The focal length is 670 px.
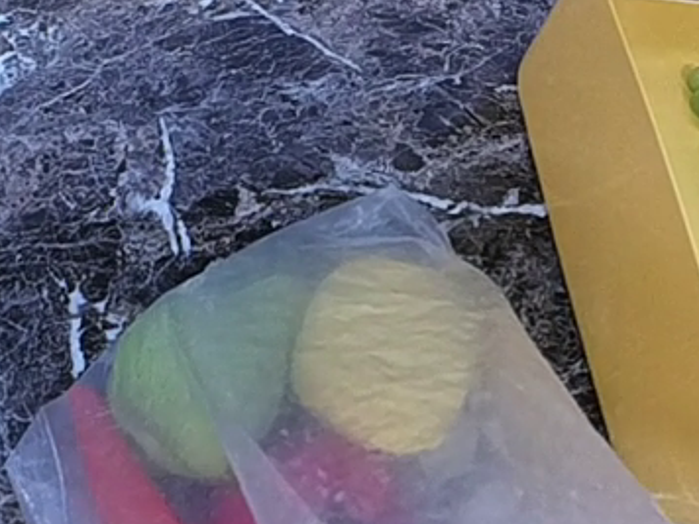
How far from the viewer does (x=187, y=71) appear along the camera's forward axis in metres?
0.328

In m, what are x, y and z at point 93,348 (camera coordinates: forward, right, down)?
(0.281, -0.113, 0.037)

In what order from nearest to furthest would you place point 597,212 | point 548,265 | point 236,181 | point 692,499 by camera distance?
point 692,499
point 597,212
point 236,181
point 548,265

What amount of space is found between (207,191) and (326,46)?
0.105m

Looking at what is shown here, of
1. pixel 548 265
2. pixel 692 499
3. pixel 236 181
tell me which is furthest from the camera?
pixel 548 265

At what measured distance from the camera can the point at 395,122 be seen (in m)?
0.345

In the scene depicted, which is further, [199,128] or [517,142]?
[517,142]

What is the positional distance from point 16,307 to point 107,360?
0.052 metres

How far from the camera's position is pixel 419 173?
1.114 feet

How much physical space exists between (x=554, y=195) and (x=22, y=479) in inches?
11.12

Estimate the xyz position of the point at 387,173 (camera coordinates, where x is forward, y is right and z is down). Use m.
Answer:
(0.336, 0.019, -0.044)

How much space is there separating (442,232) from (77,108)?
0.189 metres

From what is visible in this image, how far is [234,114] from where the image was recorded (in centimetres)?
32.7

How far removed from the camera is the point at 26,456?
0.257 m

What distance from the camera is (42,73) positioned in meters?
0.311

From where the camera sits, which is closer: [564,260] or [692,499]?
[692,499]

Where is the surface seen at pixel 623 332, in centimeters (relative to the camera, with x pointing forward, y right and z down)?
(27.7, 12.0, 3.0)

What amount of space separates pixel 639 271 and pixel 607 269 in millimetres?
26

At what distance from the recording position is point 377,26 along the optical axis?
1.183 ft

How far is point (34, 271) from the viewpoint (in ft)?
0.934

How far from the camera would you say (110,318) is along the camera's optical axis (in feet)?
0.941

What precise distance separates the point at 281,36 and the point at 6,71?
14.6 centimetres
